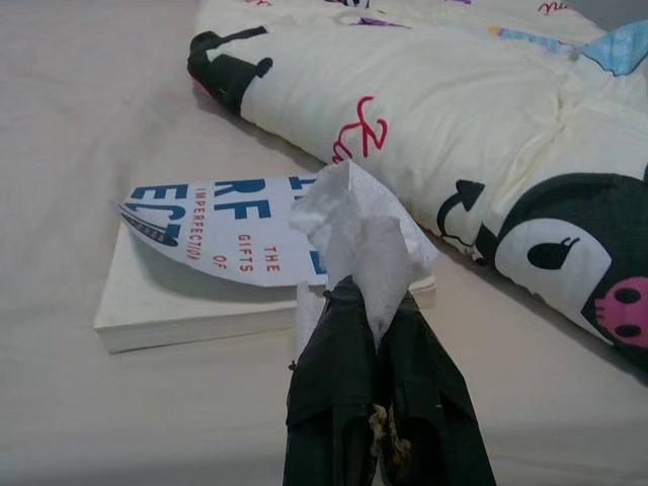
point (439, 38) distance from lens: 36.1 cm
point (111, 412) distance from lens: 21.1 cm
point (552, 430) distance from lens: 22.1 cm
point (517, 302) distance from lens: 26.3 cm
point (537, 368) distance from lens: 23.4 cm
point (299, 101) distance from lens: 34.5 cm
